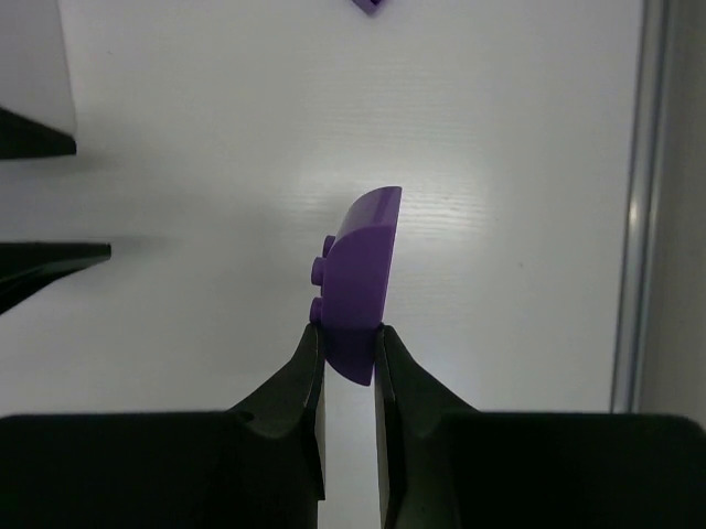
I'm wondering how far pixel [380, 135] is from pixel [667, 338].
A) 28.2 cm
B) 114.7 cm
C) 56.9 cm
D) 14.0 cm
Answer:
A
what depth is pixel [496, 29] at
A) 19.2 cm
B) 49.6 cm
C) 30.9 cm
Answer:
C
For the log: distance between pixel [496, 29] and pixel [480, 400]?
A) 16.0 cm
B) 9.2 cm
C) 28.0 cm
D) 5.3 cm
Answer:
C
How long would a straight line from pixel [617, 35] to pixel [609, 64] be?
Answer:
2.0 cm
